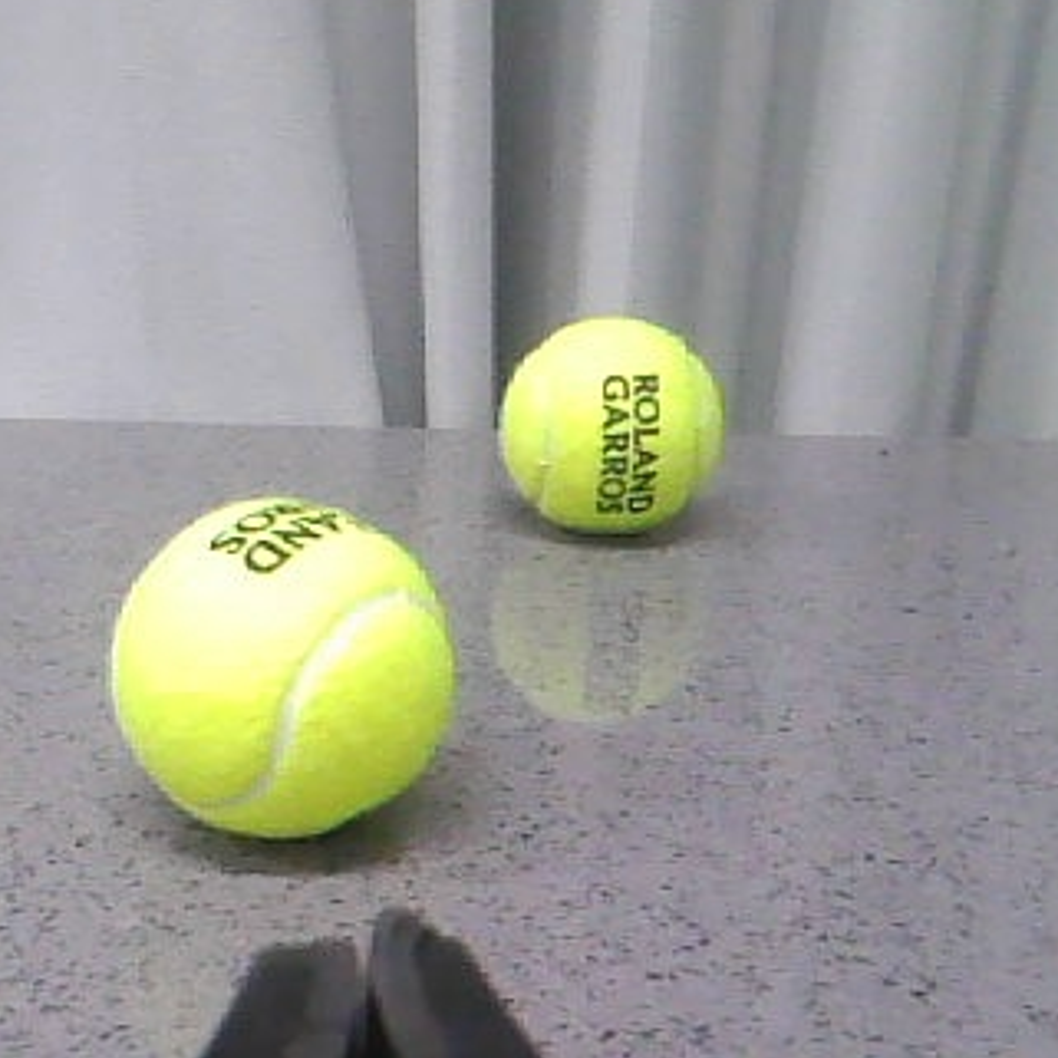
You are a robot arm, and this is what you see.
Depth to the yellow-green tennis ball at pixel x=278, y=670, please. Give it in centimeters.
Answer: 29.8 cm
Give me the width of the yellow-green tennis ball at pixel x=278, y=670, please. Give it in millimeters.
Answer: 68 mm
